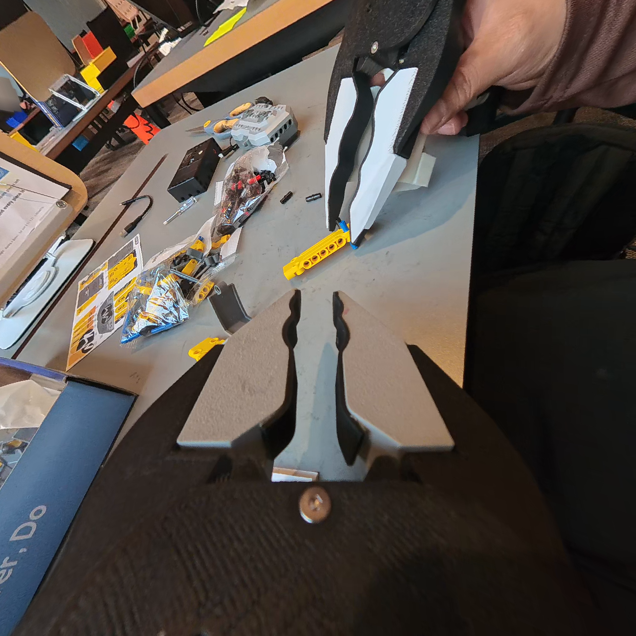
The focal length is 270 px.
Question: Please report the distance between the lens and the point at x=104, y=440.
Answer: Approx. 221 mm

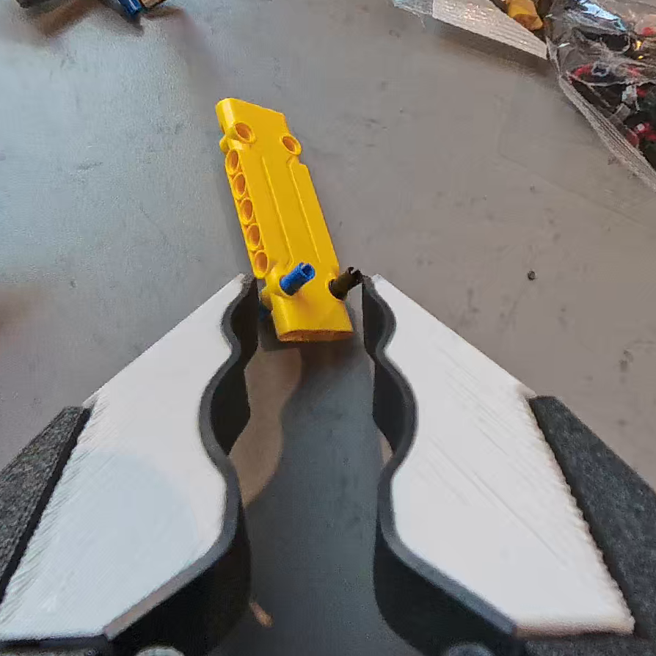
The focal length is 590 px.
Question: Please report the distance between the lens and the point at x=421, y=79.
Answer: Approx. 211 mm

